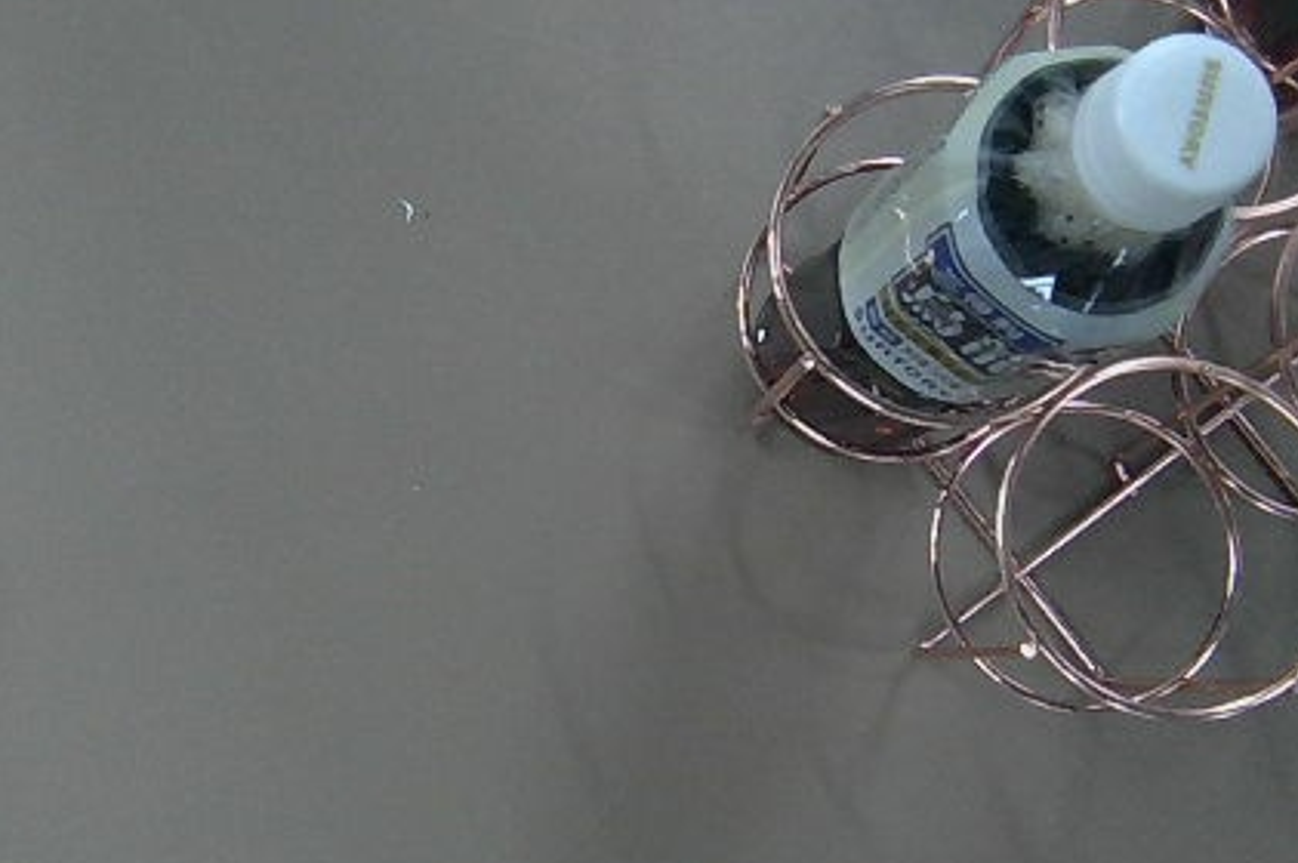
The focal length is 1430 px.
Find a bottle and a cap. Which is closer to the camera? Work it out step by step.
Bottle: at (1062, 229), depth ≈ 27.3 cm
Cap: at (1179, 121), depth ≈ 24.6 cm
Compare the depths: 24.6 < 27.3
Closer: cap
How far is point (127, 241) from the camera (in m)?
0.456
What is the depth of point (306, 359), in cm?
45.4
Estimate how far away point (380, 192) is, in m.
0.460
